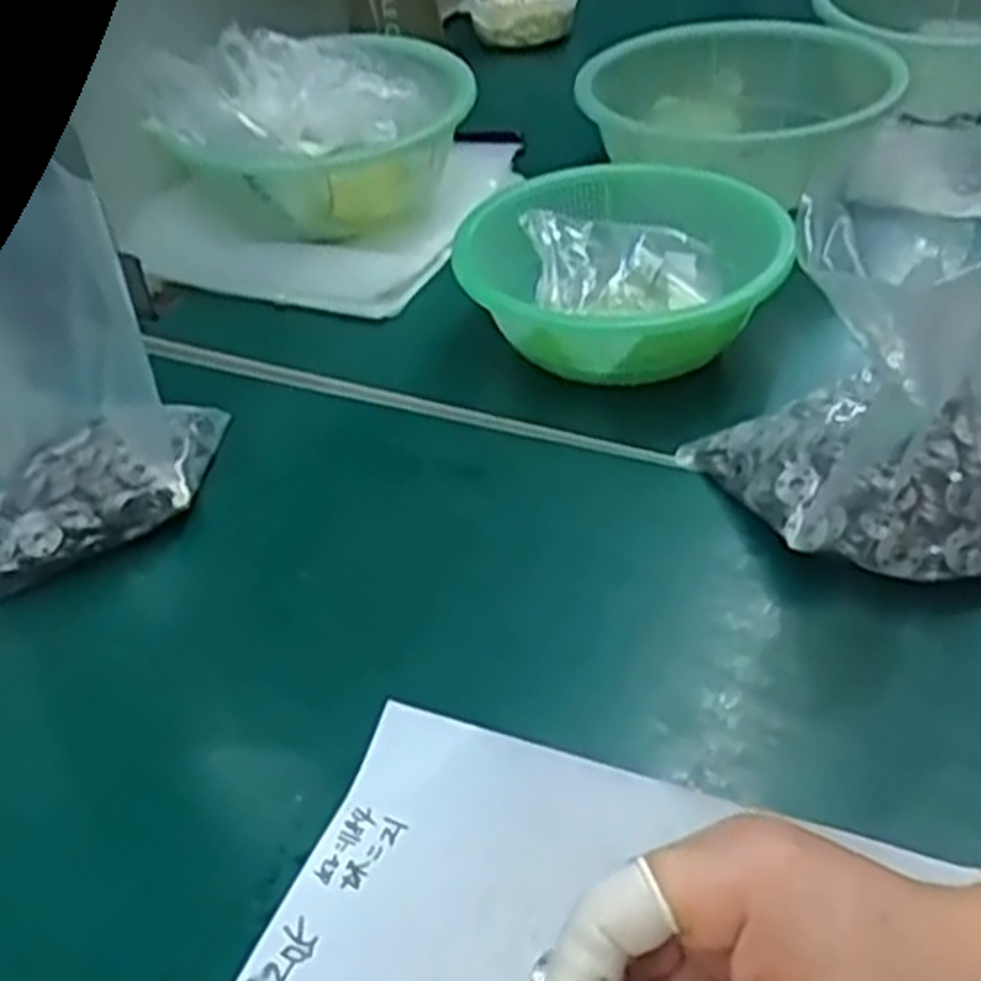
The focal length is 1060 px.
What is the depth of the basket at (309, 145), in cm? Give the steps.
Edges: (146, 86), (474, 104)
Real size ~ 20.0 cm
Apparent size = sqrt((474 - 146)**2 + (104 - 86)**2) = 328 px
Distance from the camera = focal length * real size / apparent size = 1060 * 20.0 / 328 = 64.6 cm
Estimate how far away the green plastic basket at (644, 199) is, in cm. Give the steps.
Edges: (450, 263), (794, 263)
Real size ~ 17.6 cm
Apparent size = 794 - 450 = 344 px
Distance from the camera = focal length * real size / apparent size = 1060 * 17.6 / 344 = 54.2 cm
